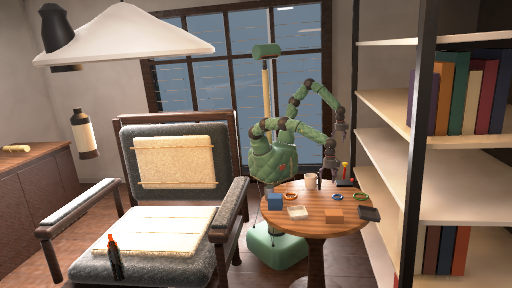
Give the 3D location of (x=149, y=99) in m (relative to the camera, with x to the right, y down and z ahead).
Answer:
(-1.448, -0.605, 4.098)

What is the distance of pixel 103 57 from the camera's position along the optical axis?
130.0cm

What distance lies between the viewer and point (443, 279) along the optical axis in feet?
5.11

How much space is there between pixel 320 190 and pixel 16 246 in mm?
2913

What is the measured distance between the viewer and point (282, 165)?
240.8 centimetres

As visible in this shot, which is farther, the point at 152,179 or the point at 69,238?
the point at 69,238

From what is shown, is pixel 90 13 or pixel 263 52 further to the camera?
pixel 90 13

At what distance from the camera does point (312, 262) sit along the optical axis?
2.07 m

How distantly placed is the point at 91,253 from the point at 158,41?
148.7cm

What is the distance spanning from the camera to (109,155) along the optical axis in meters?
4.60

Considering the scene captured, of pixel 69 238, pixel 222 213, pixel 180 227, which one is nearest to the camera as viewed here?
pixel 222 213

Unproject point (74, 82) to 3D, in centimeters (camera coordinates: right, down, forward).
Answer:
(-259.6, -88.0, 431.0)

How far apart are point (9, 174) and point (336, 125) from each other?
3015 millimetres

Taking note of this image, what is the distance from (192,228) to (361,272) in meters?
1.44

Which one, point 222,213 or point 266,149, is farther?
point 266,149

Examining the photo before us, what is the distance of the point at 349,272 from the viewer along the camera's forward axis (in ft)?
8.18

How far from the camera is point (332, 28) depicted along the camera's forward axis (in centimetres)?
361.3

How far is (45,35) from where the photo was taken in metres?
1.35

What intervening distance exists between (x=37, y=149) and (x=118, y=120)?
148.1 cm

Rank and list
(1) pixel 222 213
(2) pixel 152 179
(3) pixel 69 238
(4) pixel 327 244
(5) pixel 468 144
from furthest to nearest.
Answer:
1. (3) pixel 69 238
2. (4) pixel 327 244
3. (2) pixel 152 179
4. (1) pixel 222 213
5. (5) pixel 468 144

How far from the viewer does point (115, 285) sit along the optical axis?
1934 millimetres

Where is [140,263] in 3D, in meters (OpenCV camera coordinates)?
(-0.731, 0.756, 1.906)

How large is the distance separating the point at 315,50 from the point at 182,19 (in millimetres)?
1681
